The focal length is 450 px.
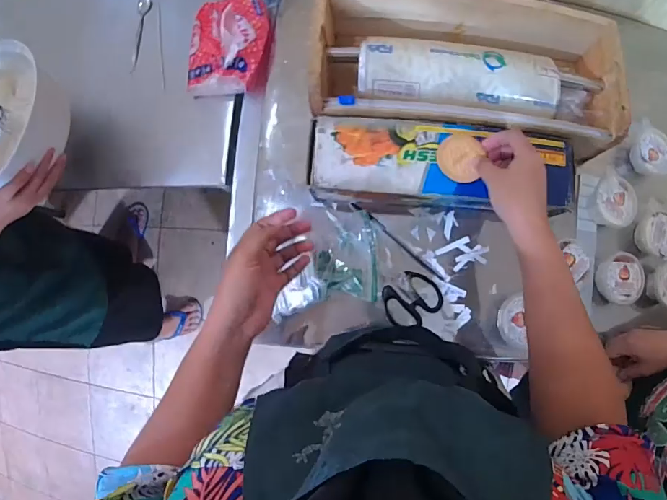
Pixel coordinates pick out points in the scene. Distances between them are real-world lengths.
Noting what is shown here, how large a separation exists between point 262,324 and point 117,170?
1.655ft

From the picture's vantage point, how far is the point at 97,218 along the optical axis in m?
1.47

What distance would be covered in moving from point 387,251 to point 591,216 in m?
0.32

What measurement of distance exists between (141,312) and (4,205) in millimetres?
704

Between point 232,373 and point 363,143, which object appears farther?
point 363,143

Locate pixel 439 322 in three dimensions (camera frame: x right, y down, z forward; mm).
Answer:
(144, 98, 584)

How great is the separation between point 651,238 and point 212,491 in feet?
2.06

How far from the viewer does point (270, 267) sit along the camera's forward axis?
1.573 ft

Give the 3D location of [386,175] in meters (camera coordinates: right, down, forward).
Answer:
(0.063, -0.089, 0.521)

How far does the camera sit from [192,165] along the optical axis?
27.11 inches

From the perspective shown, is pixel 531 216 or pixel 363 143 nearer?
pixel 531 216

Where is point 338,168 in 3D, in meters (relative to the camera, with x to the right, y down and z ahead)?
(0.006, -0.097, 0.524)

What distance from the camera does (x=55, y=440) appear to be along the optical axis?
1429 millimetres

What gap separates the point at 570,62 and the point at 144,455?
76.9 centimetres

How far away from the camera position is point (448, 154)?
1.661 feet

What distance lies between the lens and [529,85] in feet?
1.64

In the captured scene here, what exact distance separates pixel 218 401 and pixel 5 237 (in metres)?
0.58

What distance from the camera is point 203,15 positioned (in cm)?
64.9

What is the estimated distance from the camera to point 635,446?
275 millimetres

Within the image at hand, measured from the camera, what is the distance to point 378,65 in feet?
1.69
